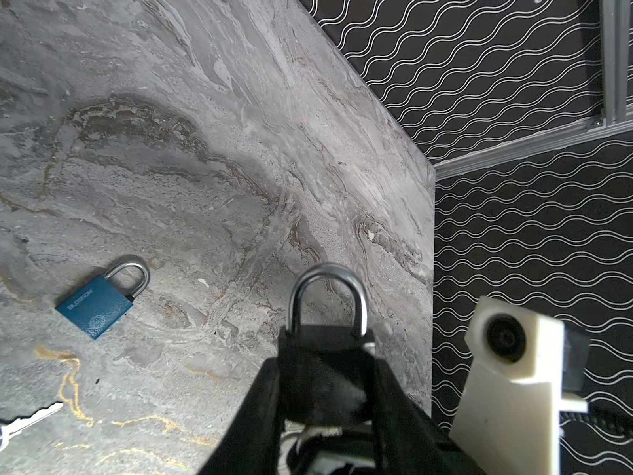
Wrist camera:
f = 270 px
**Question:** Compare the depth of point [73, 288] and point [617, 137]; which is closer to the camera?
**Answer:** Point [73, 288].

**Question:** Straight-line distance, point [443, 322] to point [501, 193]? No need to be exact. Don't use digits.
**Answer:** Three hundred sixty-two millimetres.

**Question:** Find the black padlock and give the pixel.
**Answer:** [325, 341]

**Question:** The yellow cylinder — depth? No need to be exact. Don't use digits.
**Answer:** Not in frame.

